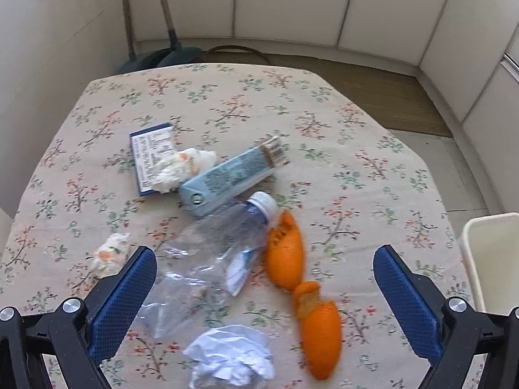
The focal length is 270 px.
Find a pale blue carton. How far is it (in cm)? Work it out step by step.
Location: (230, 180)
Opposite edges: (182, 205), (284, 152)
Size in pixels = √((284 − 182)² + (205 − 152)²) = 115 px
Physical size ≈ 12.3 cm
Distance from the camera = focal length × physical size ÷ size in pixels = 270 × 12.3 ÷ 115 = 28.9 cm
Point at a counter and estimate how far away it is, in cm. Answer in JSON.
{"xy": [354, 161], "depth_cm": 36.9}
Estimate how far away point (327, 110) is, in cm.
42.8
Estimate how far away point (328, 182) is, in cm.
34.0
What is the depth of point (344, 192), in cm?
33.3
